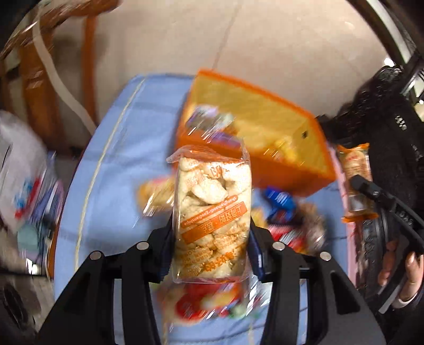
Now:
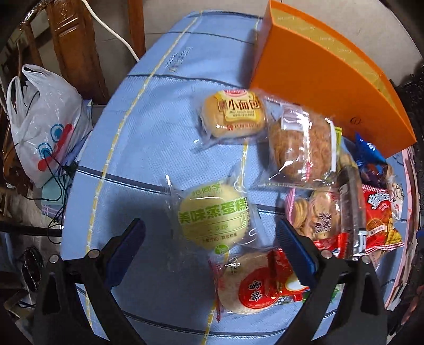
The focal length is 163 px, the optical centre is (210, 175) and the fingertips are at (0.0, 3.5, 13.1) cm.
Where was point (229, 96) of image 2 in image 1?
[155, 185]
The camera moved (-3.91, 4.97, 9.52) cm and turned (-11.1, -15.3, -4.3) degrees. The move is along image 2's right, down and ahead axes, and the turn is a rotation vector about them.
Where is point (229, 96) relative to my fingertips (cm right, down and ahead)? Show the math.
In image 1: (155, 185)
Lens distortion: too large to triangulate
Estimated depth ≈ 15.8 cm
Right of the camera ≈ 2.0 cm
Down from the camera ≈ -8.3 cm
Offset = (right, down, depth) − fingertips = (2.0, -8.3, 15.8) − (0.0, 3.5, 13.1) = (2.0, -11.8, 2.7) cm
Between the fingers? no
